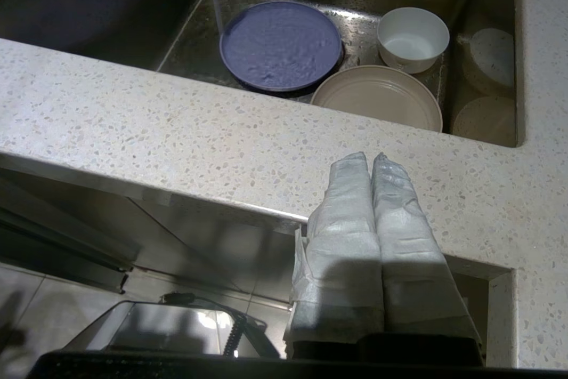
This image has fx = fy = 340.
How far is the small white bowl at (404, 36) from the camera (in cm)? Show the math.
Real size ≈ 11.9 cm
Edges: (377, 28), (444, 50)
Size in pixels = √((444 - 377)² + (50 - 28)²) = 71 px
Depth = focal length · real size / size in pixels = 340 · 11.9 / 71 = 57.0 cm
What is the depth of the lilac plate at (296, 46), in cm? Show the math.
Real size ≈ 20.0 cm
Edges: (219, 46), (341, 46)
Size in pixels = 341 - 219 = 122 px
Depth = focal length · real size / size in pixels = 340 · 20.0 / 122 = 55.7 cm
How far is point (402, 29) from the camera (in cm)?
59.9
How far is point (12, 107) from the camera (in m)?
0.26
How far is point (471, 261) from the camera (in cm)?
22.6
